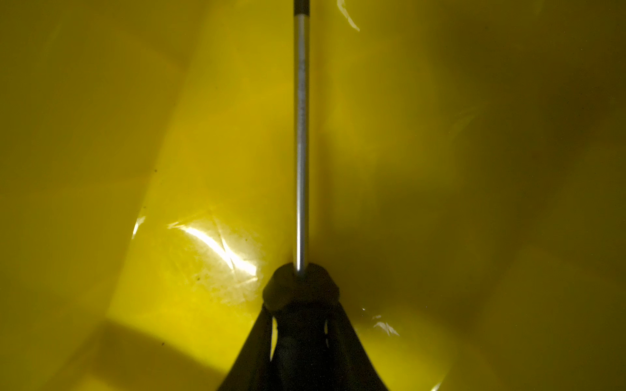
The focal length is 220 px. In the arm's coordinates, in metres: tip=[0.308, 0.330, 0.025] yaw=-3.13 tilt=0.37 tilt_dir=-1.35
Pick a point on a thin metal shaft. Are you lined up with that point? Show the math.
Thin metal shaft: pixel (301, 152)
Where the gripper would land: (301, 315)
Offset right in the picture ≈ 0.001 m
Offset up in the picture ≈ 0.064 m
Picture right, in the arm's axes = (cos(yaw), sin(yaw)) = (cos(-3.13), sin(-3.13)) = (-1.000, -0.012)
Picture up, in the arm's axes = (-sin(yaw), cos(yaw)) = (0.012, -1.000)
Move = offset right × picture right + offset up × picture up = 0.001 × (-1.000, -0.012) + 0.064 × (0.012, -1.000) = (0.000, -0.064) m
New position = tip + move = (0.308, 0.330) + (0.000, -0.064) = (0.308, 0.266) m
Length of the move = √(0.000² + (-0.064)²) = 0.064 m
Lined up (within 0.02 m)? 0.064 ≥ 0.02, so no
